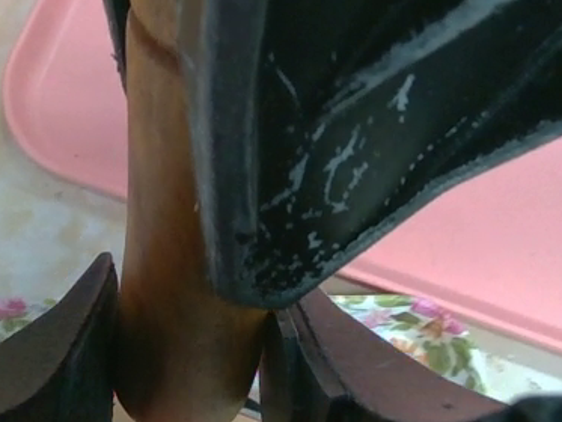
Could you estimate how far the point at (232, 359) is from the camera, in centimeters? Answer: 11.2 cm, roughly.
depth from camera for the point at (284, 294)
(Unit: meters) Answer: It's about 0.083 m away.
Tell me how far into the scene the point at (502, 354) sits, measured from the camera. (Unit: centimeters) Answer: It's 22.2 cm away.
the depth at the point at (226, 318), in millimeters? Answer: About 104 mm from the camera.
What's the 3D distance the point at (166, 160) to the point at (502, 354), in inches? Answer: Just about 6.8 in.
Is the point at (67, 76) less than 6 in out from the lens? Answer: No
